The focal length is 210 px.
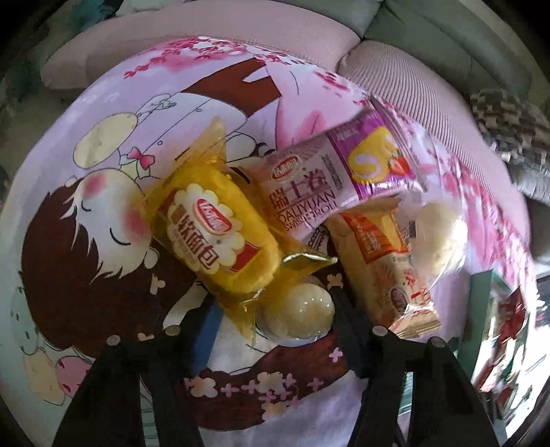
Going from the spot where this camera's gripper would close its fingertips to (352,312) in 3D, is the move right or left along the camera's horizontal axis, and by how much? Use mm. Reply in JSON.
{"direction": "right", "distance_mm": 37}

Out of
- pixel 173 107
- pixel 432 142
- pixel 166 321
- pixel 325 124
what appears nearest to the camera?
pixel 166 321

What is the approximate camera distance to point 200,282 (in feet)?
0.384

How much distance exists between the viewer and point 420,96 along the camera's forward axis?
258mm

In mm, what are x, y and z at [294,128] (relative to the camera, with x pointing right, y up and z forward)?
(17, 89, 157)

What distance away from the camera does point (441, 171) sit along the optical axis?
0.633 ft

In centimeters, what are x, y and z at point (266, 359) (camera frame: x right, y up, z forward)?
(-0.4, -7.3, 11.0)

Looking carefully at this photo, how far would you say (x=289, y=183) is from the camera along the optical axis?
0.362 feet

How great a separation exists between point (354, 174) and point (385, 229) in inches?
1.65

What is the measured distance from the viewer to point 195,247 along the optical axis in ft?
0.273

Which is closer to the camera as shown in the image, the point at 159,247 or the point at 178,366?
the point at 178,366

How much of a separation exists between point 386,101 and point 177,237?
30.9cm

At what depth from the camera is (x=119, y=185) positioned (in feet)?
0.384

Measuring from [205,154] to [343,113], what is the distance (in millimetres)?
161

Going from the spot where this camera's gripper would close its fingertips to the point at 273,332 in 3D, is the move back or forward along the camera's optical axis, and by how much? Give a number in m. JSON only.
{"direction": "back", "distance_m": 0.032}

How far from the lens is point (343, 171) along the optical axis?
98 mm

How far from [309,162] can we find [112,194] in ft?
0.438

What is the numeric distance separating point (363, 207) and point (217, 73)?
198mm

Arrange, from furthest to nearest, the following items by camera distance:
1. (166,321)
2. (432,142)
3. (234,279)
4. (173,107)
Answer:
(432,142), (173,107), (166,321), (234,279)

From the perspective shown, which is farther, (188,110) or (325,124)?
(325,124)

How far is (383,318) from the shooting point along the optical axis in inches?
3.90

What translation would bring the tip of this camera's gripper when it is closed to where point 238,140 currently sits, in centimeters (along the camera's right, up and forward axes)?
(-2.6, 10.6, 1.2)

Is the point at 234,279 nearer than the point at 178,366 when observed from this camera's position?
No

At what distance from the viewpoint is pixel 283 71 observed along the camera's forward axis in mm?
191

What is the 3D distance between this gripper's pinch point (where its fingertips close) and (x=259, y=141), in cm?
10.7

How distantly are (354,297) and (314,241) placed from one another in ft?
0.149

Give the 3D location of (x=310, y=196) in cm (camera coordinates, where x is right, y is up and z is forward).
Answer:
(1.9, 2.1, 10.7)
